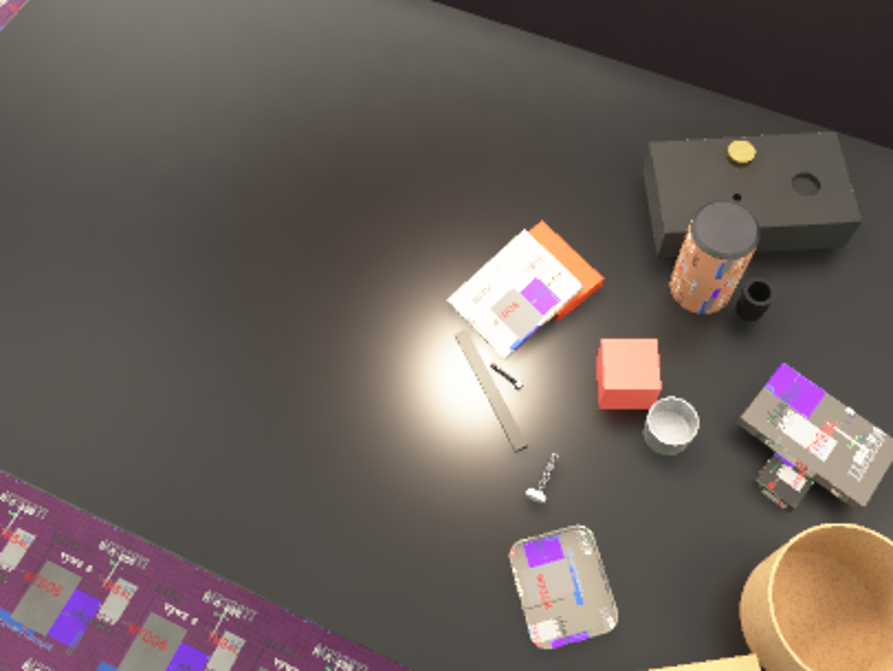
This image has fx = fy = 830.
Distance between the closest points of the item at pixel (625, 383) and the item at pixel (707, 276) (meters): 0.072 m
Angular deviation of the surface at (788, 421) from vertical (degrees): 76 degrees
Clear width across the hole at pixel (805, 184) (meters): 0.031 m
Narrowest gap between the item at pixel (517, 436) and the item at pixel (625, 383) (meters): 0.083 m
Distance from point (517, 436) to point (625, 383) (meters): 0.120 m
